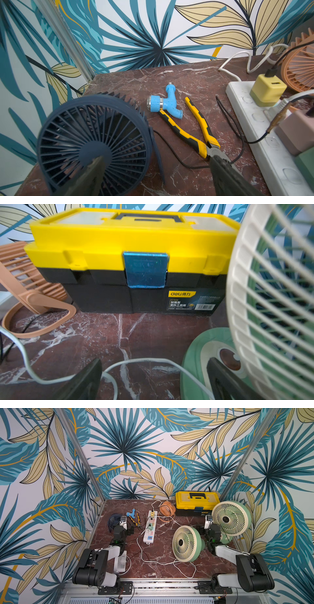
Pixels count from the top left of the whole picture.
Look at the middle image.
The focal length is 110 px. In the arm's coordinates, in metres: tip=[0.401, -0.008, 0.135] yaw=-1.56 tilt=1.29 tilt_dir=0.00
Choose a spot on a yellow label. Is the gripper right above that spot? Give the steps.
Yellow label: pixel (181, 293)
Going straight down, the gripper lands at: (152, 393)
Offset right in the picture ~ 0.054 m
Offset up in the picture ~ 0.138 m
Picture right, in the arm's axes = (cos(yaw), sin(yaw)) = (cos(-1.56), sin(-1.56)) = (0.011, -1.000)
Picture up, in the arm's axes = (-sin(yaw), cos(yaw)) = (1.000, 0.011)
Move = offset right * picture right + offset up * picture up = 0.054 * (0.011, -1.000) + 0.138 * (1.000, 0.011) = (0.139, -0.052) m
Goal = tip + move = (0.401, -0.008) + (0.139, -0.052) = (0.540, -0.060) m
Distance to move = sqrt(0.139**2 + (-0.052)**2) = 0.148 m
Lined up (within 0.02 m)? 0.148 >= 0.02, so no
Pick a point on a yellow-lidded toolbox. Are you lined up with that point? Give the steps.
Yellow-lidded toolbox: pixel (105, 292)
Going straight down, the gripper lands at: (152, 393)
Offset right in the picture ~ -0.096 m
Offset up in the picture ~ 0.132 m
Picture right, in the arm's axes = (cos(yaw), sin(yaw)) = (cos(-1.56), sin(-1.56)) = (0.011, -1.000)
Picture up, in the arm's axes = (-sin(yaw), cos(yaw)) = (1.000, 0.011)
Move = offset right * picture right + offset up * picture up = -0.096 * (0.011, -1.000) + 0.132 * (1.000, 0.011) = (0.131, 0.097) m
Goal = tip + move = (0.401, -0.008) + (0.131, 0.097) = (0.532, 0.089) m
Distance to move = sqrt(0.131**2 + 0.097**2) = 0.163 m
Lined up (within 0.02 m)? 0.163 >= 0.02, so no
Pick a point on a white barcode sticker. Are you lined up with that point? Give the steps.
White barcode sticker: pixel (204, 307)
Going straight down, the gripper lands at: (152, 393)
Offset right in the picture ~ 0.115 m
Offset up in the picture ~ 0.141 m
Picture right, in the arm's axes = (cos(yaw), sin(yaw)) = (cos(-1.56), sin(-1.56)) = (0.011, -1.000)
Picture up, in the arm's axes = (-sin(yaw), cos(yaw)) = (1.000, 0.011)
Move = offset right * picture right + offset up * picture up = 0.115 * (0.011, -1.000) + 0.141 * (1.000, 0.011) = (0.142, -0.113) m
Goal = tip + move = (0.401, -0.008) + (0.142, -0.113) = (0.543, -0.121) m
Distance to move = sqrt(0.142**2 + (-0.113)**2) = 0.181 m
Lined up (within 0.02 m)? 0.181 >= 0.02, so no
